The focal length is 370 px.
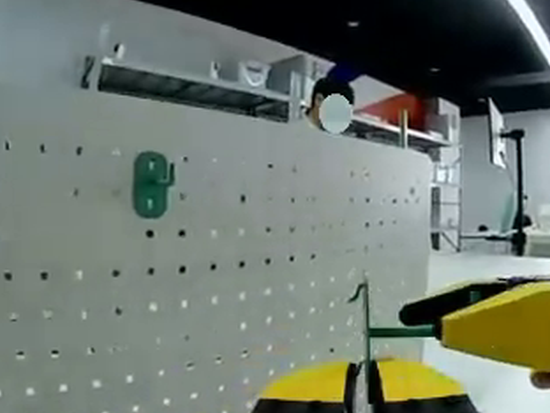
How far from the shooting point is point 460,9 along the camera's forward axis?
2795 mm

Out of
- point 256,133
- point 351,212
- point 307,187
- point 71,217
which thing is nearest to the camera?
point 71,217

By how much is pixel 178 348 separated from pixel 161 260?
0.068 metres

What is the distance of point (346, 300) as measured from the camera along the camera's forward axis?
0.373 metres

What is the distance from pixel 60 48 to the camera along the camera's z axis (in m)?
2.190

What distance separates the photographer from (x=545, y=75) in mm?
3631

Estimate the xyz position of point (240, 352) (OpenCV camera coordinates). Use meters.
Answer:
(-0.033, 0.120, 0.295)

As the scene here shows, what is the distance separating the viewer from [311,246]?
341mm

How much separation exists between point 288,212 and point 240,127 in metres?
0.084

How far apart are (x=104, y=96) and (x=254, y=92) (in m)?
2.559

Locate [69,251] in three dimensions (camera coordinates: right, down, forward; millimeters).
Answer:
(-134, 30, 214)

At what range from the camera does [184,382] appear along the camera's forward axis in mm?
262

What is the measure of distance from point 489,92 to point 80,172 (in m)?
5.287

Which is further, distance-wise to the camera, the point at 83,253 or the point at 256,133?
the point at 256,133

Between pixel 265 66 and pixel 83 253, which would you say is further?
pixel 265 66

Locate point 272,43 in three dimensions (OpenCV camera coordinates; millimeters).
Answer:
(-75, -1558, 3369)

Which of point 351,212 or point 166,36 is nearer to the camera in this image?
point 351,212

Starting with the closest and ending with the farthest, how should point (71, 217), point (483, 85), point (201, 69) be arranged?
point (71, 217) < point (201, 69) < point (483, 85)

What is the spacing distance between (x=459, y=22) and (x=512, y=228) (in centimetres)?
227.2

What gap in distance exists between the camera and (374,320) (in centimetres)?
40.4

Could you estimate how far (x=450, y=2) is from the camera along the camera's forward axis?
8.921 ft

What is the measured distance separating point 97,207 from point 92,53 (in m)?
2.700

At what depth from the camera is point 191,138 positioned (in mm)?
265
